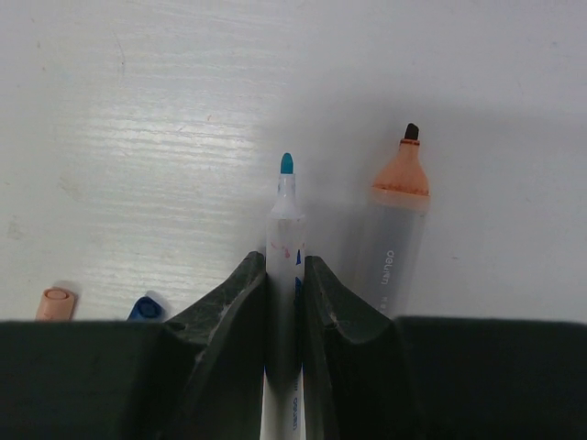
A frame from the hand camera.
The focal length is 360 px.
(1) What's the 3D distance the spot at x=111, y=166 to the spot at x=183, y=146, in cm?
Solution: About 3.2 centimeters.
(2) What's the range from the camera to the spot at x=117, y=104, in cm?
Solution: Close to 14.3 centimeters.
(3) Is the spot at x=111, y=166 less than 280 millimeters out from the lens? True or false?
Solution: true
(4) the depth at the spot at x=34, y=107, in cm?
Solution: The spot at x=34, y=107 sits about 14.4 centimeters away.
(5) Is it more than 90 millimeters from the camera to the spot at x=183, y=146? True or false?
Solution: true
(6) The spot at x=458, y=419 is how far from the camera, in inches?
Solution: Its depth is about 1.1 inches.
